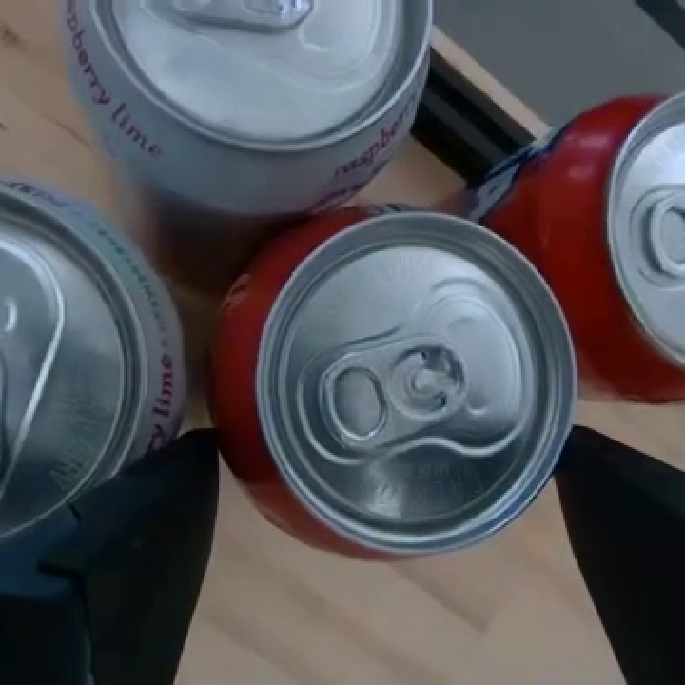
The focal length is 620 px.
**Question:** Say how far the tool tip is from the red can at (x=672, y=208). [inches] Round it.
**Answer:** 3 inches

**Question:** Operator question: is the silver-grey soda can at (x=248, y=96) to the gripper's left in this view? True or false?
**Answer:** True

**Question:** vertical gripper-frame offset to the silver-grey soda can at (x=248, y=96) (inches)? Round it.
**Answer:** 2 inches up

